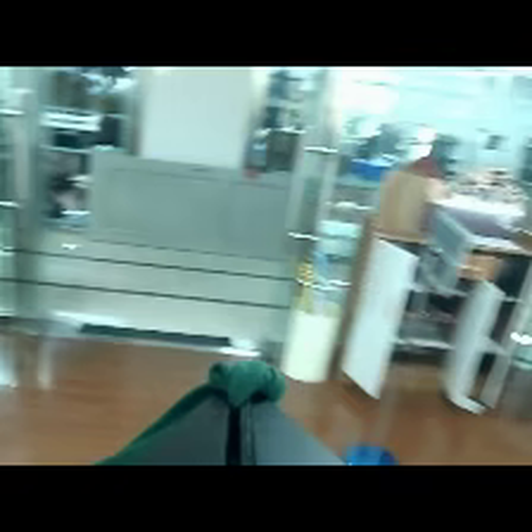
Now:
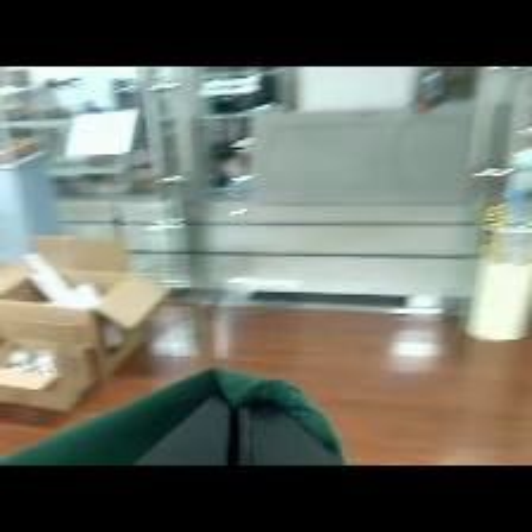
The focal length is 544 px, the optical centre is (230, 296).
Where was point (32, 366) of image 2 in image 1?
out of view
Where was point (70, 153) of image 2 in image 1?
out of view
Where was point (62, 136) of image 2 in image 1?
out of view
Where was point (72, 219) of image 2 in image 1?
out of view
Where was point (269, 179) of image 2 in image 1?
[107, 213]
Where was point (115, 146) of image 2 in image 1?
out of view
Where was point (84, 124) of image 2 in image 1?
out of view
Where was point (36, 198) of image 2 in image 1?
out of view
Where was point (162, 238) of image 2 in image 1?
out of view
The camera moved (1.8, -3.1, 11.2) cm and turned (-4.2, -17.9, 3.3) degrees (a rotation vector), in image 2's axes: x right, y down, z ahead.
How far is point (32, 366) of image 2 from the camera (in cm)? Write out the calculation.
In image 1: out of view, so can't triangulate
Estimated depth ≈ 111.8 cm
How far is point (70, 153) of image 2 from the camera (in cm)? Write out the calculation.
In image 1: out of view, so can't triangulate
Estimated depth ≈ 126.9 cm
